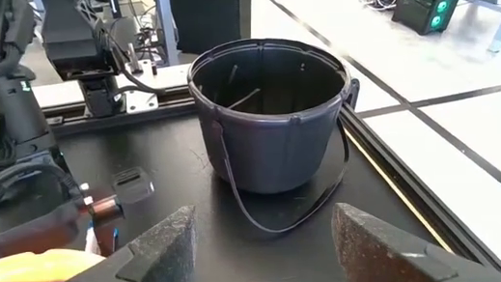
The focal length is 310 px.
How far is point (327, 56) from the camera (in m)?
0.365
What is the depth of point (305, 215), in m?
0.365
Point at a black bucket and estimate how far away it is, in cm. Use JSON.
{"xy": [269, 84], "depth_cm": 42.6}
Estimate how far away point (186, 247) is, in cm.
8.9
